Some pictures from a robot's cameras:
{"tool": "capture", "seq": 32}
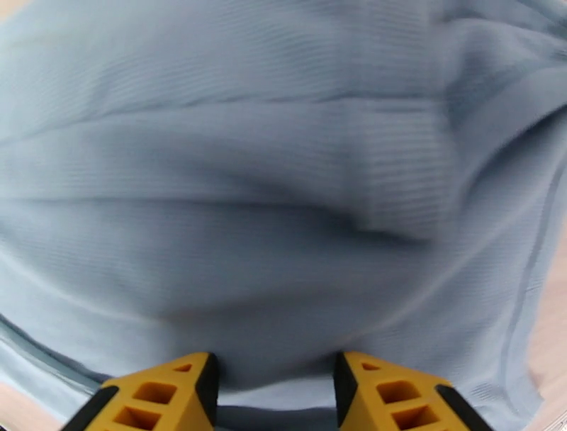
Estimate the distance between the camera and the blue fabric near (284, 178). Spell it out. Eight centimetres.
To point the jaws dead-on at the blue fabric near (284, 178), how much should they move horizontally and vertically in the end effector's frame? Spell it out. Left: zero centimetres / up: six centimetres.
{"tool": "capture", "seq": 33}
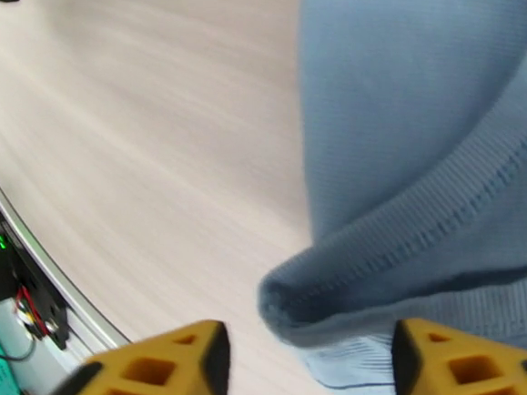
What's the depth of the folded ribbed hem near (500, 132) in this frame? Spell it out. Ten centimetres.
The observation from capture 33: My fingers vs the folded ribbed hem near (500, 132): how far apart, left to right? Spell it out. Right: five centimetres.
